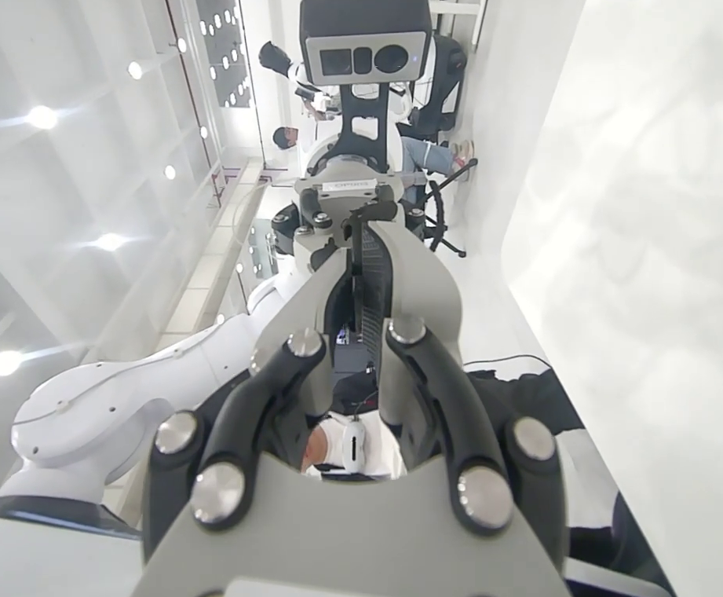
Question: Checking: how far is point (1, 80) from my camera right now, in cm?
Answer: 304.7 cm

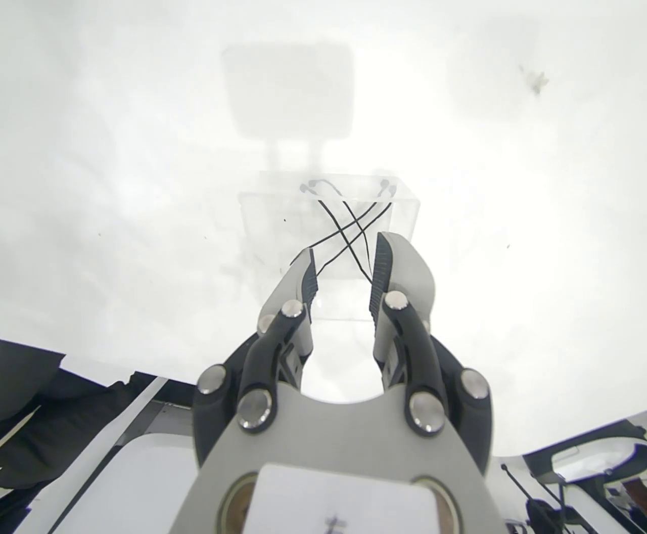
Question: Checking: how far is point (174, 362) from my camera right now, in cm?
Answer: 25.5 cm

